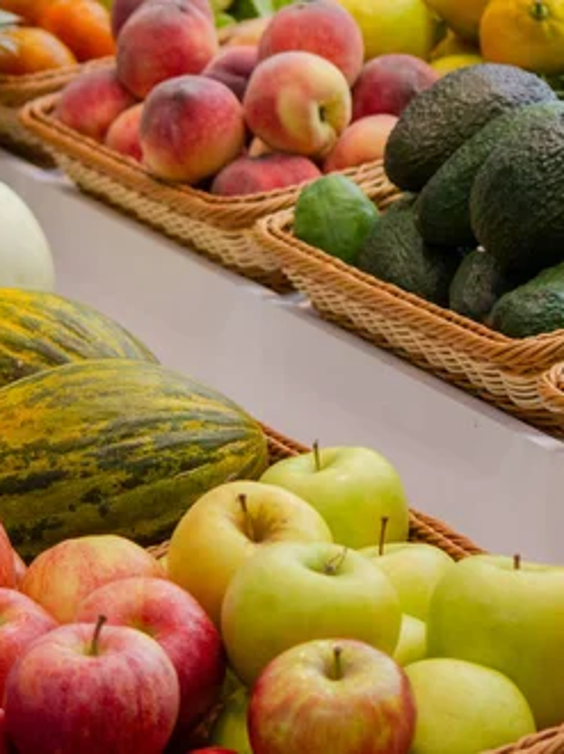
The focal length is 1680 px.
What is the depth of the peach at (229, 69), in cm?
289.8
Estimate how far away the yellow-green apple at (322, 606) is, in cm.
125.8
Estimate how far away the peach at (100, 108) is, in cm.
302.0
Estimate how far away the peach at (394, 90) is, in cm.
284.4
